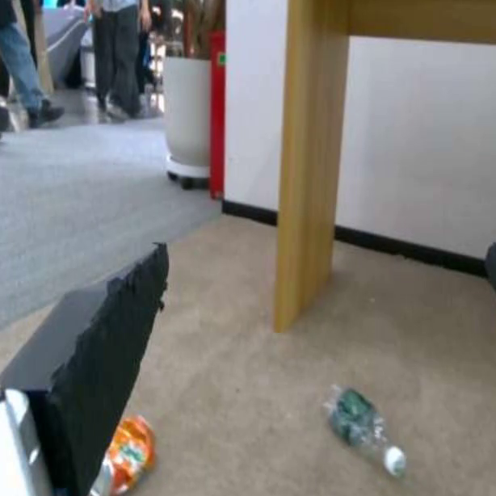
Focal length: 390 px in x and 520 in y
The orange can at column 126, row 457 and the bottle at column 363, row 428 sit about 37.1 cm from each other.
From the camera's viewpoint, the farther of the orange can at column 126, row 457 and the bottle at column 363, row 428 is the bottle.
